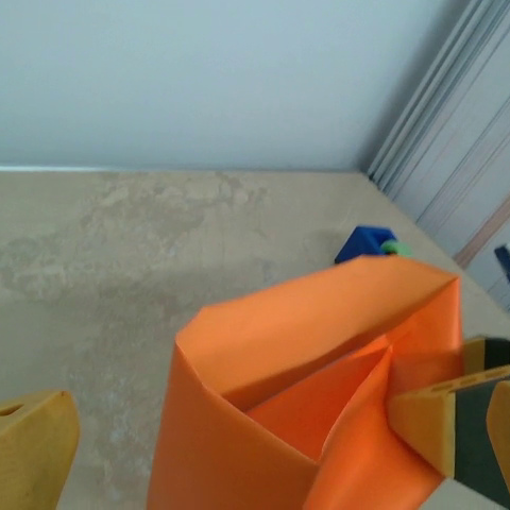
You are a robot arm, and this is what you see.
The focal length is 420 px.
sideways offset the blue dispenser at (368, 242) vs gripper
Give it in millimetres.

Right 112 millimetres

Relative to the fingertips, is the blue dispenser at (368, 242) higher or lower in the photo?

Higher

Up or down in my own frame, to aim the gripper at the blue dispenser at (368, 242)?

Down

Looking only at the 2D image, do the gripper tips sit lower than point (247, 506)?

No

